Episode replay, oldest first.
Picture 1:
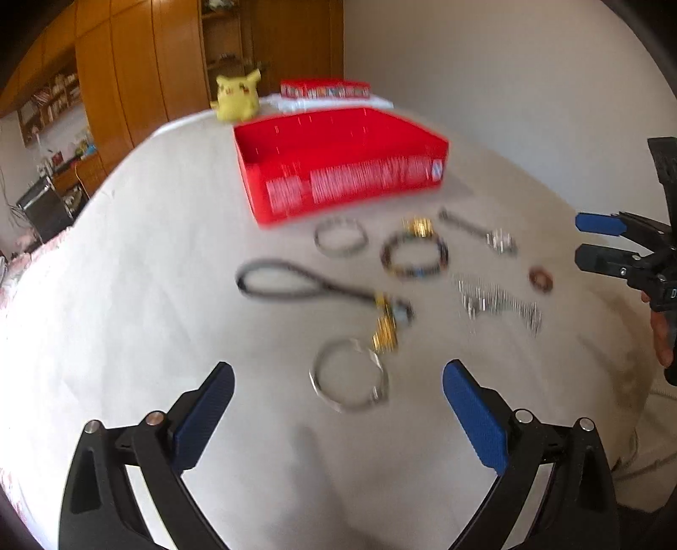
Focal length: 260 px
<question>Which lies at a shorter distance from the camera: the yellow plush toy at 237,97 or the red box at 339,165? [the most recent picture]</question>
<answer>the red box</answer>
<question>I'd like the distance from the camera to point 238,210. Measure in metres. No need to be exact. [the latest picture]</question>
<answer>0.28m</answer>
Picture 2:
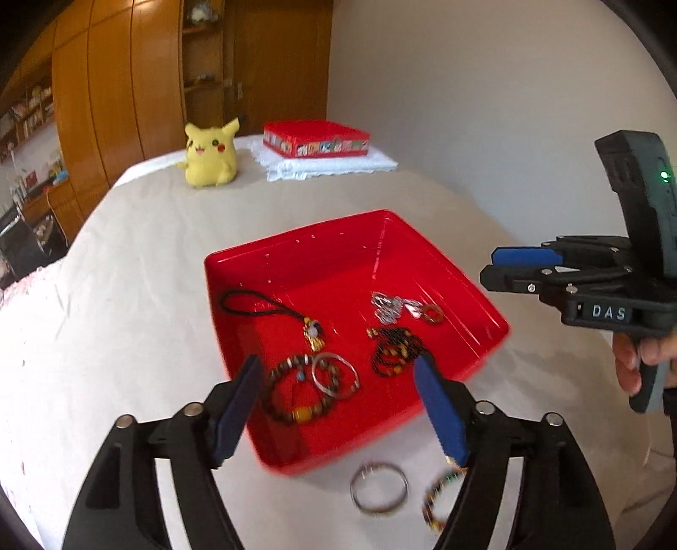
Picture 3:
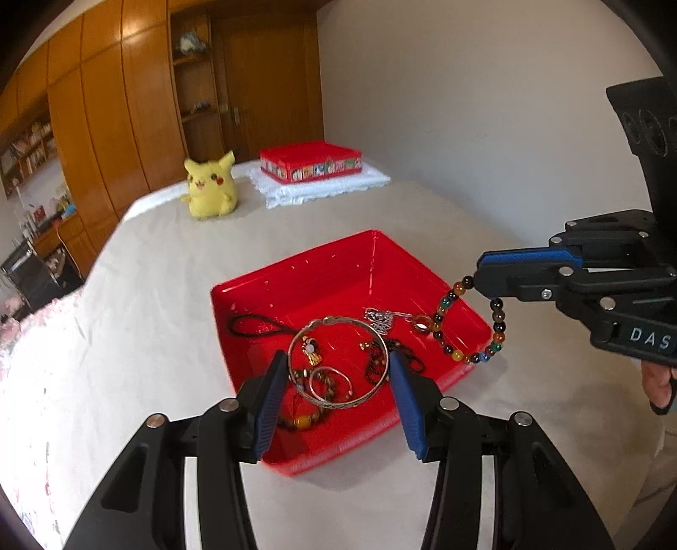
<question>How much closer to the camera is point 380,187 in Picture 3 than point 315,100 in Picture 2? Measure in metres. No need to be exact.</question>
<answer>1.45m</answer>
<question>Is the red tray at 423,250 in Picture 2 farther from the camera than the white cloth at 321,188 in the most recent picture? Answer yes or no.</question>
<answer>no</answer>
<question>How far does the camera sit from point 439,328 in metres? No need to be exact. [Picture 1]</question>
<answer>0.18m</answer>
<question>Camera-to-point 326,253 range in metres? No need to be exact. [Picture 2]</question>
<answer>0.34m</answer>
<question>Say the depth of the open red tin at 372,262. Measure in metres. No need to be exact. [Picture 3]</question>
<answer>0.40m</answer>
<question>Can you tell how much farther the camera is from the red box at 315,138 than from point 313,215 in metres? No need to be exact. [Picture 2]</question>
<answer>0.12m</answer>
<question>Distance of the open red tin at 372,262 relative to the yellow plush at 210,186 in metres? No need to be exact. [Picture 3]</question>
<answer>0.40m</answer>
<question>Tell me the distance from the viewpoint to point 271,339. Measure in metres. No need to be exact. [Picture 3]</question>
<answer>0.32m</answer>
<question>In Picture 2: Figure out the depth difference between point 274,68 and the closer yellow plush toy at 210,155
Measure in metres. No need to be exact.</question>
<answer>1.27m</answer>
